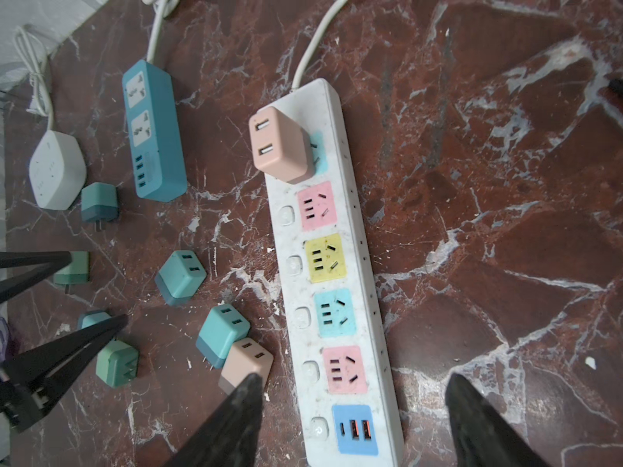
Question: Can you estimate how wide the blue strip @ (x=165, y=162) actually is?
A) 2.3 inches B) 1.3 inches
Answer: A

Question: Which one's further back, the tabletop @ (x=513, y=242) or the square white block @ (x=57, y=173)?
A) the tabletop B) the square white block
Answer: B

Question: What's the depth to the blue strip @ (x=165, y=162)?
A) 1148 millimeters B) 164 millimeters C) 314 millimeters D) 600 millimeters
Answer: C

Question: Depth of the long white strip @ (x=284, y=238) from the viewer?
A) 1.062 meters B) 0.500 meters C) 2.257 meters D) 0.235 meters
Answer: D

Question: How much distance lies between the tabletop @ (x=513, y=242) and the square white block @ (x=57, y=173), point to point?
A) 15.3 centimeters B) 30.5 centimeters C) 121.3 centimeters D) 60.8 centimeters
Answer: D

